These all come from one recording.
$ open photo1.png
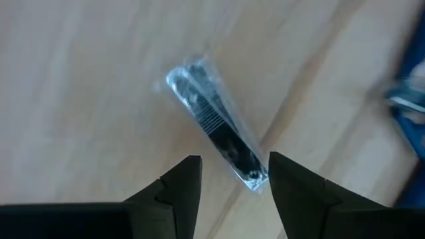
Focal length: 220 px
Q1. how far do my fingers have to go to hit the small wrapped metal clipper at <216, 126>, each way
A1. Shift 9 mm to the left, 14 mm up and 10 mm forward.

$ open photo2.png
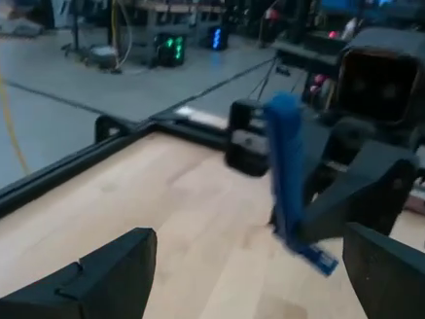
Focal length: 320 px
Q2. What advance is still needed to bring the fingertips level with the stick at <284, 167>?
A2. 19 mm ahead.

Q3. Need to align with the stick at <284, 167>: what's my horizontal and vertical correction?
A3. Shift it 15 mm to the right and 18 mm up.

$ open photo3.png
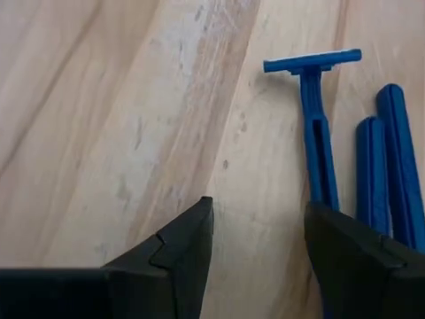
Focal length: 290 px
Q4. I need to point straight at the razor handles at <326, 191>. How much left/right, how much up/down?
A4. The move is 26 mm to the right and 7 mm up.

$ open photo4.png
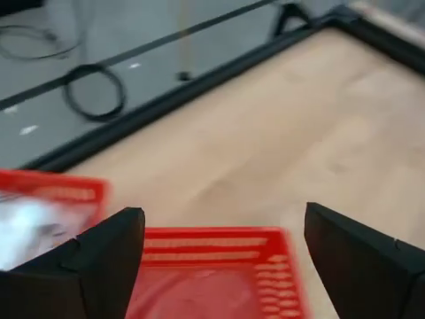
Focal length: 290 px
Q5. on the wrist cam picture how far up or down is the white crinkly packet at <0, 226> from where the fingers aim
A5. That's 44 mm down, gripper frame.

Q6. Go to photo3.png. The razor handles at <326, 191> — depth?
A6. It's about 108 mm away.

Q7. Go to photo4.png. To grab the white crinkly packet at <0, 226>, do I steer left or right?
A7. Left for the white crinkly packet at <0, 226>.

